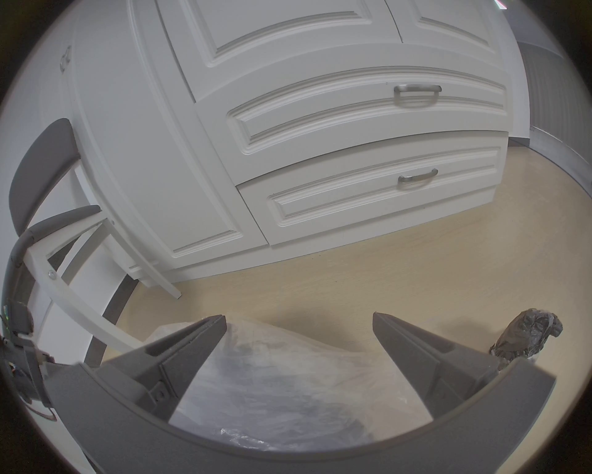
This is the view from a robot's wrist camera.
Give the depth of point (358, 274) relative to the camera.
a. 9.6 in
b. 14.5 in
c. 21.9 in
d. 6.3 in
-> b.
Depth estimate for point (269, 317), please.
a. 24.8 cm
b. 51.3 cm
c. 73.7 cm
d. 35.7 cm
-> d.
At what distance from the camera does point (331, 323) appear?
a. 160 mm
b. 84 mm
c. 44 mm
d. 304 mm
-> d.
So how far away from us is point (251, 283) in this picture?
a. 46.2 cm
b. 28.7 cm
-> a.
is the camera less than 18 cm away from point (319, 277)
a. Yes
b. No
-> b.
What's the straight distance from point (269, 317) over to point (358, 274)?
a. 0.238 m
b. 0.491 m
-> a.
